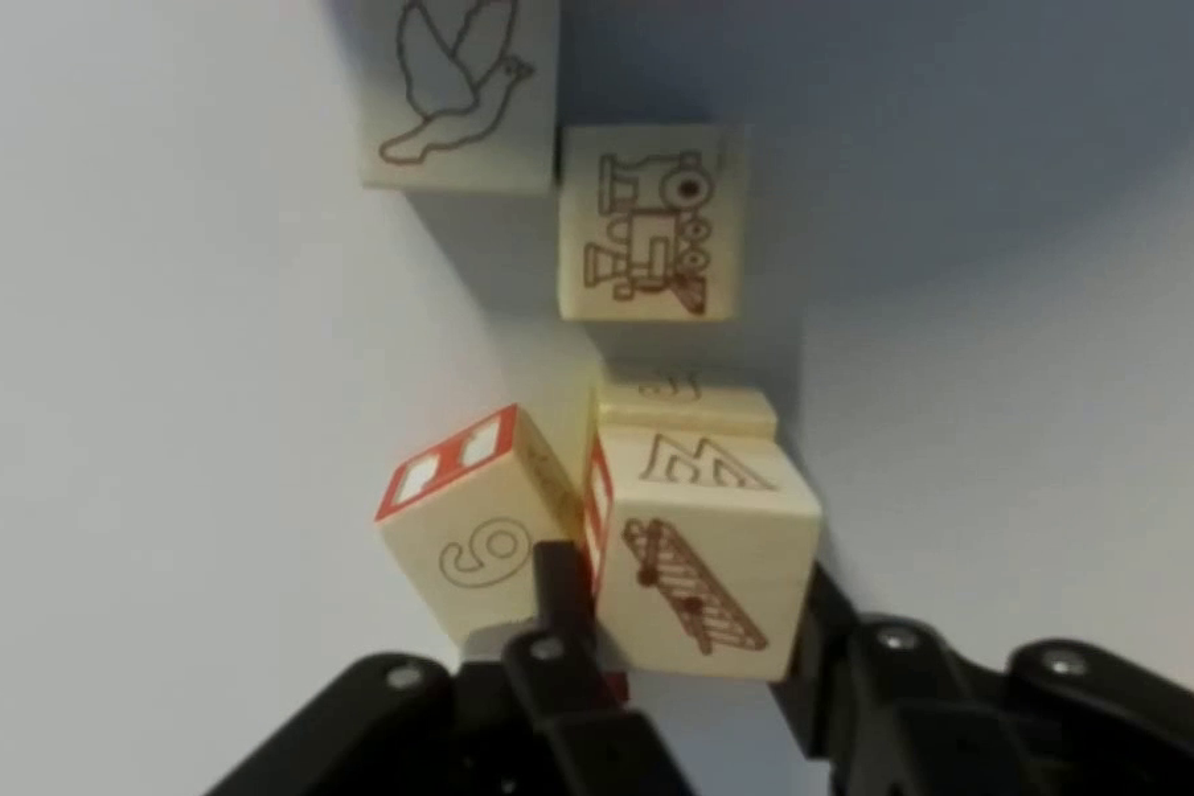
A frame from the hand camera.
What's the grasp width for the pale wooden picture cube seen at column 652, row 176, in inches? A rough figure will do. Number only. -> 1
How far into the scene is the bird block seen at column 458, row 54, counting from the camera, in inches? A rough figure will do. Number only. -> 6
